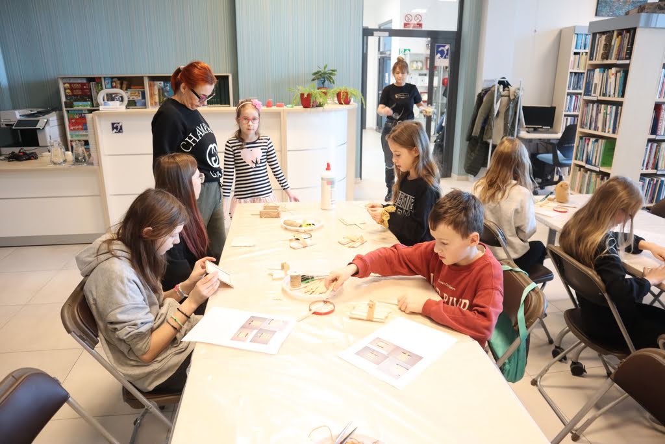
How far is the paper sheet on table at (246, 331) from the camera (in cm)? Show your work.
Endpoints: (182, 340), (295, 322)
Actual span: about 35.9 cm
Apparent span = sqrt((295 - 182)^2 + (340 - 322)^2) = 114 px
Focal length: about 450 px
Distance = focal length * actual span / apparent span = 450 * 35.9 / 114 = 141.7 cm
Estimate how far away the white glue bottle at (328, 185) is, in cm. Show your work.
Endpoints: (328, 161), (327, 210)
Actual span: about 29.2 cm
Apparent span = sqrt((328 - 327)^2 + (210 - 161)^2) = 49 px
Distance = focal length * actual span / apparent span = 450 * 29.2 / 49 = 268.2 cm
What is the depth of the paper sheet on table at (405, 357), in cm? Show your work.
Endpoints: (339, 356), (456, 338)
Actual span: about 34.3 cm
Apparent span = sqrt((456 - 339)^2 + (356 - 338)^2) = 118 px
Distance = focal length * actual span / apparent span = 450 * 34.3 / 118 = 130.8 cm
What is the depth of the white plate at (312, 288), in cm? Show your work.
Endpoints: (281, 288), (337, 291)
Actual span: about 20.1 cm
Apparent span = sqrt((337 - 281)^2 + (291 - 288)^2) = 56 px
Distance = focal length * actual span / apparent span = 450 * 20.1 / 56 = 161.5 cm
